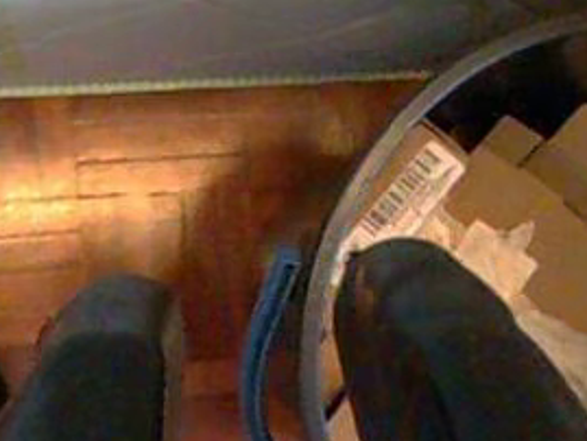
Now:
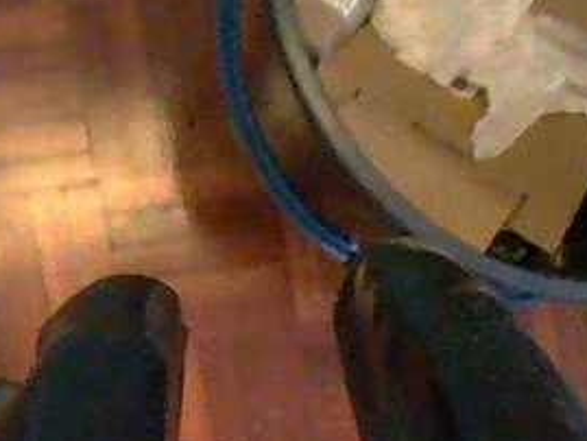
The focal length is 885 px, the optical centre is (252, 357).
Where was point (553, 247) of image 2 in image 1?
out of view
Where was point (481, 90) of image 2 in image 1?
hidden
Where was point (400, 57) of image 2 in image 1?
hidden
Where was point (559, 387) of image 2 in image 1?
on the gripper
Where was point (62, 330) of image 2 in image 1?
on the gripper
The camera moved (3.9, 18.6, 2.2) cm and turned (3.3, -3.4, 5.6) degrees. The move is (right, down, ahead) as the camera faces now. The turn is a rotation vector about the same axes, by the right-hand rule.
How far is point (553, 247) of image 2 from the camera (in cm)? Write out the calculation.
Match in image 1: out of view, so can't triangulate
Estimated depth ≈ 47.9 cm
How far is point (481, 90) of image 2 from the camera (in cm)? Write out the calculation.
Match in image 1: hidden, so can't triangulate
Estimated depth ≈ 49.7 cm
